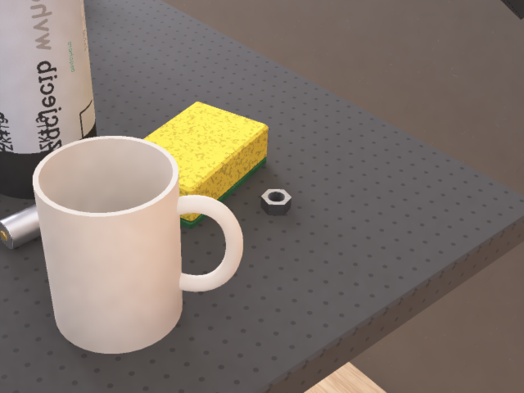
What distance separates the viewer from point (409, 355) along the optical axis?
1339 mm

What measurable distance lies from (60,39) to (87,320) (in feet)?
0.629

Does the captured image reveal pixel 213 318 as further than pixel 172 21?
No

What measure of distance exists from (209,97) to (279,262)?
0.234 m

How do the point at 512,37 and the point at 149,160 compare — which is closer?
the point at 149,160

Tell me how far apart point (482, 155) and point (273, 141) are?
509mm

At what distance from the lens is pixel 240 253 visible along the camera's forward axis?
441 millimetres

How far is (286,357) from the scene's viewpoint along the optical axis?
44.7 centimetres

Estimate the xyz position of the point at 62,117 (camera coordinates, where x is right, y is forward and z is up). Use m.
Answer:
(-0.139, 0.535, 0.055)

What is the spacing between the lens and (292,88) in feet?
2.355

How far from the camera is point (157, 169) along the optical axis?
0.448 meters

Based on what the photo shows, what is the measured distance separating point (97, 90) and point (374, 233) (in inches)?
11.99

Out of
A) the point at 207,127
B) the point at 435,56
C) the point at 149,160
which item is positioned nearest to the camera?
the point at 149,160

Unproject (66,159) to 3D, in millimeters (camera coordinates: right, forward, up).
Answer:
(-112, 439, 21)

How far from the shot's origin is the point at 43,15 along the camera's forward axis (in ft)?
1.602

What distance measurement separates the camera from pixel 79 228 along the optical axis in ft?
1.282

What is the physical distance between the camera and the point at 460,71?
3.388 ft
